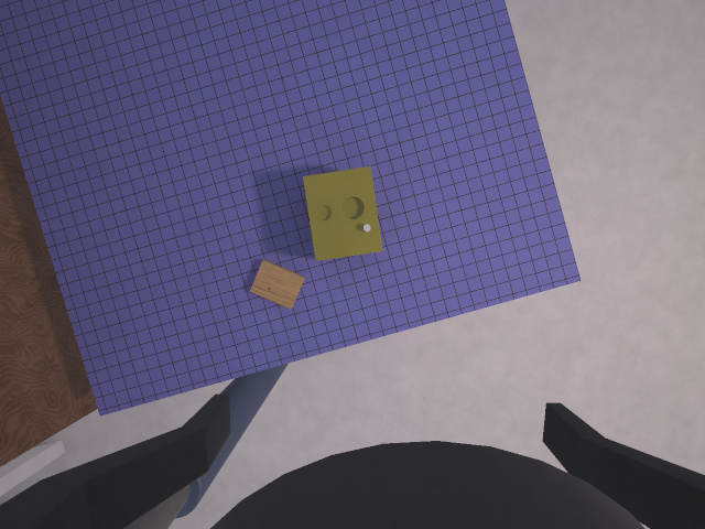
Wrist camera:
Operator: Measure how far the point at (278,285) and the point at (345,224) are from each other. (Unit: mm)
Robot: 138
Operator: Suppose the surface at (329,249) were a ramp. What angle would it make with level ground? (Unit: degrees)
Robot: 0
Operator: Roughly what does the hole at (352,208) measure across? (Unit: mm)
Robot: 28
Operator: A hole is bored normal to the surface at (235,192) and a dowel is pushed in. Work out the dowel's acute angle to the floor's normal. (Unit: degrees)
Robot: 0
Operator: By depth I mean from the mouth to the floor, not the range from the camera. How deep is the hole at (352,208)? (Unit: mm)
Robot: 7
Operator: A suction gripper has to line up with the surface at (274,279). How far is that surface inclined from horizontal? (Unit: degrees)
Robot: 0
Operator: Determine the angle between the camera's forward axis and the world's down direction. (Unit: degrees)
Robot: 2
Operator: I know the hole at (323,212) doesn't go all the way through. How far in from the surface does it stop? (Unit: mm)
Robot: 4
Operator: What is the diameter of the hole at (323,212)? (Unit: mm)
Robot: 19
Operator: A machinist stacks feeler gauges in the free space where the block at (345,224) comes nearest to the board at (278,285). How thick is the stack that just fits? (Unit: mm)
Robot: 33
